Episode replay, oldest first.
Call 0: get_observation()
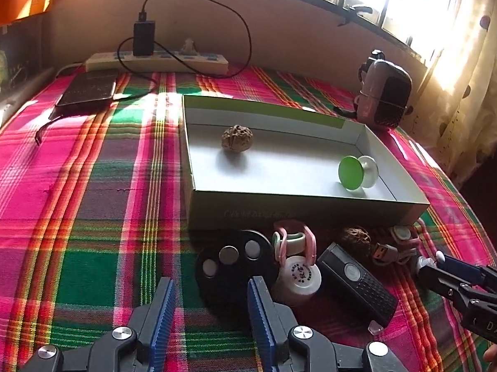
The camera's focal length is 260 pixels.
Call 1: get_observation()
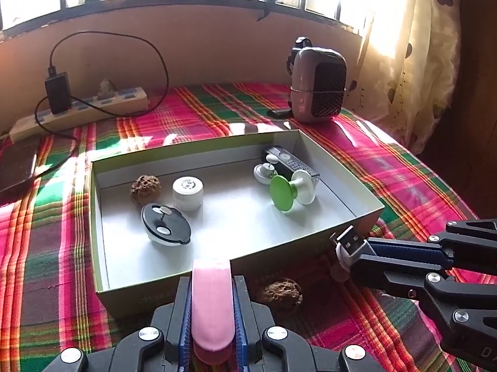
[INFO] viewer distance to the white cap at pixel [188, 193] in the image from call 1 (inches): 8.6
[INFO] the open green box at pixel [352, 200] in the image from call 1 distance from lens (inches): 9.1
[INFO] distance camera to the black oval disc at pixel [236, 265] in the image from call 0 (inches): 5.4
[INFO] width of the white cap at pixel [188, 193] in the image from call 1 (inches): 1.0
